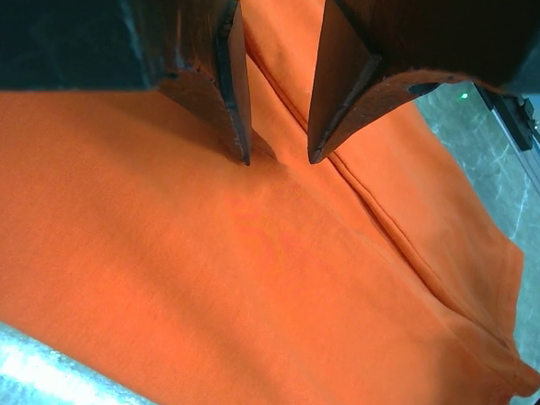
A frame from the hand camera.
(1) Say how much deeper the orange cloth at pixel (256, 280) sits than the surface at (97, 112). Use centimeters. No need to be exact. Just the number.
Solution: 3
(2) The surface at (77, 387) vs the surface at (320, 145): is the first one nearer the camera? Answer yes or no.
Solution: Yes.
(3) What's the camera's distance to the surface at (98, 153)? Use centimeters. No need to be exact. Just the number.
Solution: 11
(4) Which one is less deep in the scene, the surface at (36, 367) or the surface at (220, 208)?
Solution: surface at (36, 367)
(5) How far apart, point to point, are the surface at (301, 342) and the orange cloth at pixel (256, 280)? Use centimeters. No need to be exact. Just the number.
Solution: 3
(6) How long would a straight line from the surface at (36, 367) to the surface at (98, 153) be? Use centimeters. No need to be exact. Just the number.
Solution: 6
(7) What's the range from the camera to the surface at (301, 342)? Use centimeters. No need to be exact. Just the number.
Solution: 15
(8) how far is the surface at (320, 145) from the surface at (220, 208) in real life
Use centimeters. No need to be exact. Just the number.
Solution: 4
